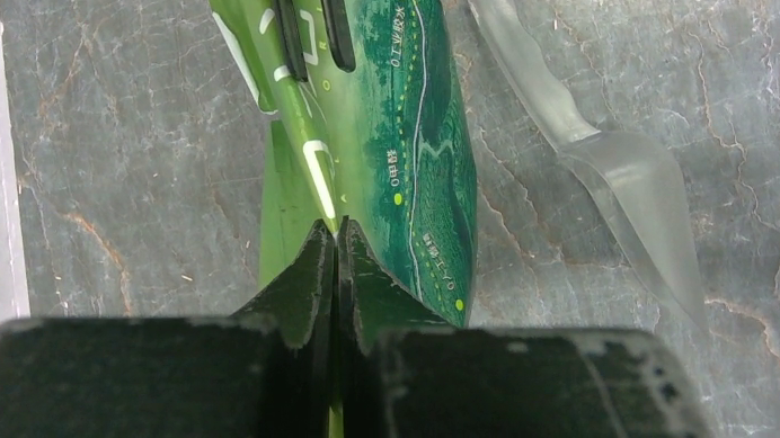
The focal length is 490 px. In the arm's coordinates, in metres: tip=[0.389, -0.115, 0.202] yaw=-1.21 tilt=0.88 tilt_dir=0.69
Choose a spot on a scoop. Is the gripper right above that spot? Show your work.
Scoop: pixel (623, 166)
Where the gripper would land: (371, 215)
Error right in the image: about 0.101 m
Error up in the image: about 0.014 m
Image right, in the arm's axes = (cos(yaw), sin(yaw)) = (cos(-1.21), sin(-1.21)) = (0.353, -0.936)
Image up, in the arm's axes = (-sin(yaw), cos(yaw)) = (0.936, 0.353)
Move = error right * image right + error up * image up = 0.101 * (0.353, -0.936) + 0.014 * (0.936, 0.353) = (0.049, -0.090) m
New position = tip + move = (0.389, -0.115) + (0.049, -0.090) = (0.438, -0.205) m
Distance to move = sqrt(0.049^2 + (-0.090)^2) = 0.102 m
Lined up (within 0.02 m)? 0.102 >= 0.02, so no
